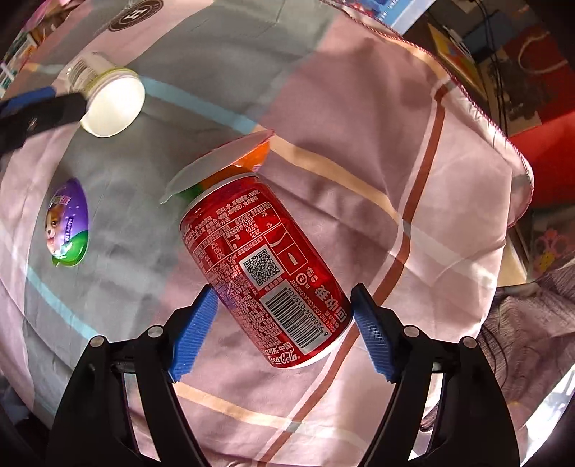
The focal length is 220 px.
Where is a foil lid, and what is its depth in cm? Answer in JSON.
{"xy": [219, 165], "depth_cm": 9.9}
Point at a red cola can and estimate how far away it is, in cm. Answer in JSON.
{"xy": [266, 273], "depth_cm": 9.0}
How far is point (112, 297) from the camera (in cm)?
12.2
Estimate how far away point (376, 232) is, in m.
0.145
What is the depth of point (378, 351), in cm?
7.1
